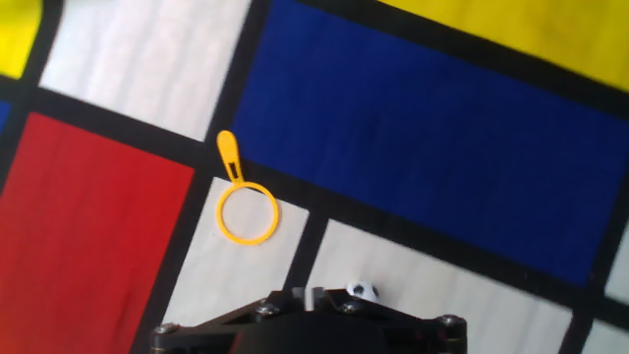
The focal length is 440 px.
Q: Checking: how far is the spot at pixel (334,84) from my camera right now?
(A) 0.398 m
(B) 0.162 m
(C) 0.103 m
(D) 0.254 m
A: (A)
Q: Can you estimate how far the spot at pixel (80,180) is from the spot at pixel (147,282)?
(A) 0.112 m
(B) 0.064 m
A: (A)
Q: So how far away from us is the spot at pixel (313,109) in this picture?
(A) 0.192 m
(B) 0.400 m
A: (B)
